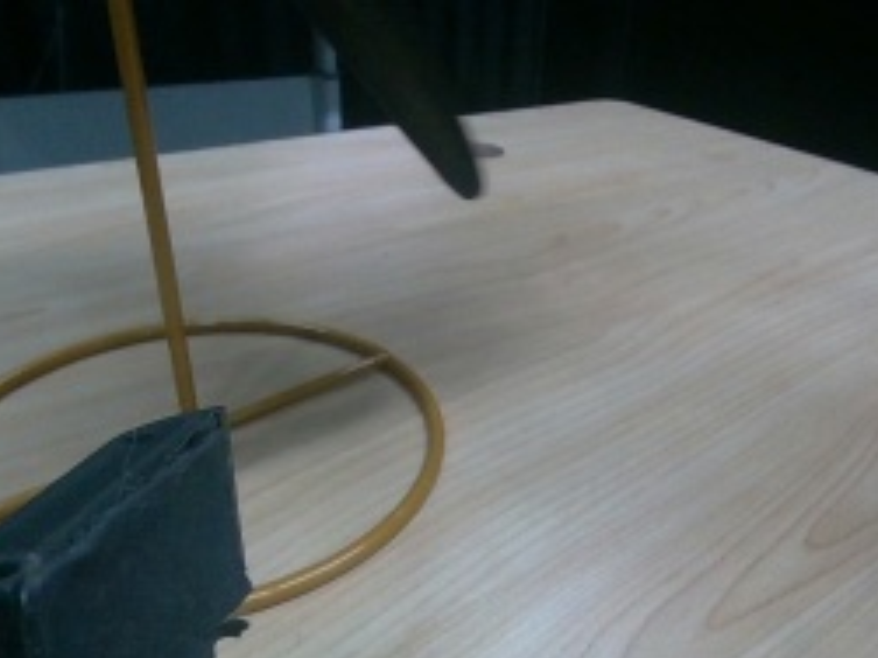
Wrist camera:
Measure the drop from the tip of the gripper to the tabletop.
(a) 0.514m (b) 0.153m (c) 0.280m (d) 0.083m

d

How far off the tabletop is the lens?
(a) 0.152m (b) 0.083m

a

